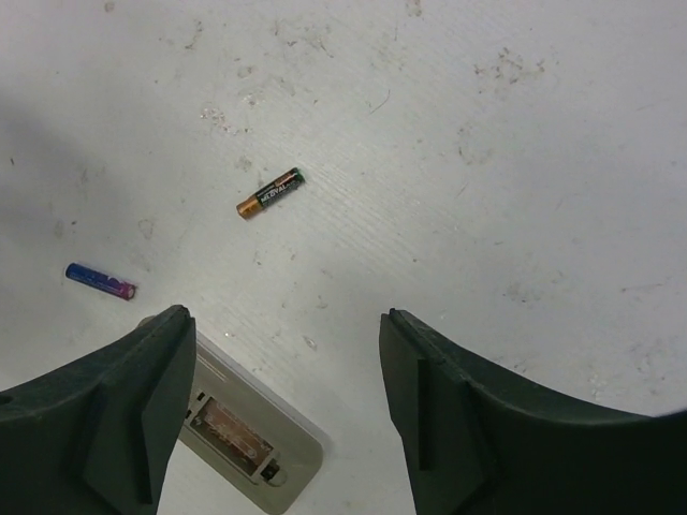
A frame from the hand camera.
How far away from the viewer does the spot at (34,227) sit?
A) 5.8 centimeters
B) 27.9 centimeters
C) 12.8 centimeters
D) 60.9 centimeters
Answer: B) 27.9 centimeters
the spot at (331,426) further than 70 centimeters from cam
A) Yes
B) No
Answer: B) No
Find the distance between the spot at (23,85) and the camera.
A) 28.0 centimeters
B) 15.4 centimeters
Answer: A) 28.0 centimeters
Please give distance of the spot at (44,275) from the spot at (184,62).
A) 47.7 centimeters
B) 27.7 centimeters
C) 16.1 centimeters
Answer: C) 16.1 centimeters
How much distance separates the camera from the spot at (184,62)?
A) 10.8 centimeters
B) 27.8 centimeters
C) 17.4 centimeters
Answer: B) 27.8 centimeters
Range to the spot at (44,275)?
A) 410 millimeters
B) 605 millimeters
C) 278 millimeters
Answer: C) 278 millimeters
